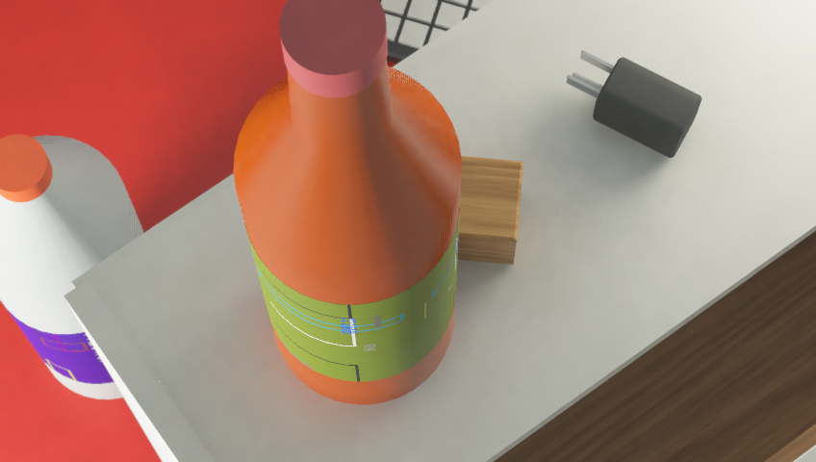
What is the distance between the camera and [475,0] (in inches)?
53.13

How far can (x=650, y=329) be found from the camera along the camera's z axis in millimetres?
861

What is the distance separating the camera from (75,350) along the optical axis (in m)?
1.173

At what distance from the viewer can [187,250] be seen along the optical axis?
87.3cm

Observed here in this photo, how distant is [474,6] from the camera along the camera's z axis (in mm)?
1348

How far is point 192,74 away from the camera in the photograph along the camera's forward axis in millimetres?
1353

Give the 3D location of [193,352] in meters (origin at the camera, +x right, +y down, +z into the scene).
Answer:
(-0.089, 0.051, 0.859)

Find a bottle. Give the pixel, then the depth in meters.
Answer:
(351, 207), 0.651 meters

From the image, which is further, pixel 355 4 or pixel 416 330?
pixel 416 330

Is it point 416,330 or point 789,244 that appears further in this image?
point 789,244

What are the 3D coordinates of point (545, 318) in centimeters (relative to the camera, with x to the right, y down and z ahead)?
(5.7, 3.6, 86.3)

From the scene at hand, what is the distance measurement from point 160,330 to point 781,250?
0.264 m

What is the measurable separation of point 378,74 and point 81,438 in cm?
73.6

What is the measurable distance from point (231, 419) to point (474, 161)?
14.6 cm

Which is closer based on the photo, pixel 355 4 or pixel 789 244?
pixel 355 4

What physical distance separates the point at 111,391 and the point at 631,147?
1.613 ft

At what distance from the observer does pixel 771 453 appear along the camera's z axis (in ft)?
3.100

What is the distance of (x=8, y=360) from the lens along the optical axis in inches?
50.97
